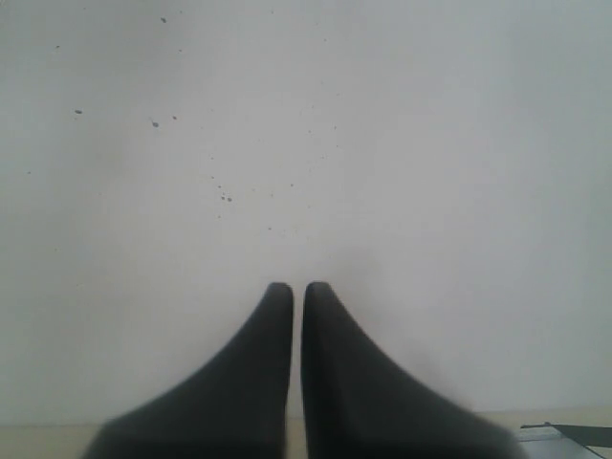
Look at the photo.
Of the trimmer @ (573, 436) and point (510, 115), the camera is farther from point (510, 115).
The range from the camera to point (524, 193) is 30.0 inches.
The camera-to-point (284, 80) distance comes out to 26.0 inches.
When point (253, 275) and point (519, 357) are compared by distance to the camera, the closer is point (253, 275).
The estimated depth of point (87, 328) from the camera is 24.7 inches.
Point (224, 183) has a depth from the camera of 25.7 inches.
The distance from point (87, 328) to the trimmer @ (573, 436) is 26.3 inches.
